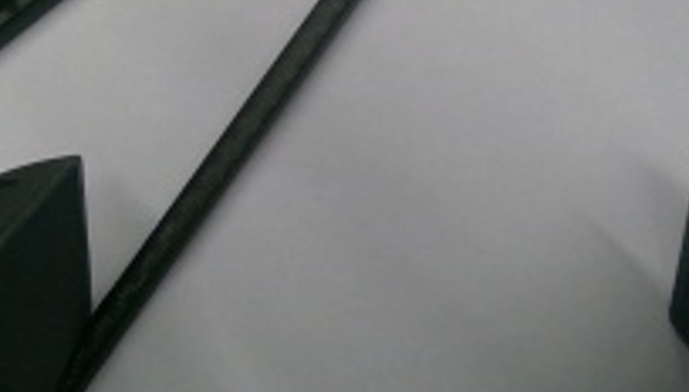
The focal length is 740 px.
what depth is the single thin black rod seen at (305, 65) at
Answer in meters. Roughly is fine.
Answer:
The depth is 0.12 m.
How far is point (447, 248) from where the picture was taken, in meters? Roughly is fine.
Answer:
Close to 0.11 m.
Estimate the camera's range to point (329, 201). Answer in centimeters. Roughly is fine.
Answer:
It's roughly 11 cm from the lens.
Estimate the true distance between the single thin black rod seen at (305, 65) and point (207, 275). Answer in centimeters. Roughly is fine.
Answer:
~4 cm
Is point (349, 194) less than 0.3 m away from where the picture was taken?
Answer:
Yes
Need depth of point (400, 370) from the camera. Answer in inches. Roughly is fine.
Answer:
It's about 4 in away.
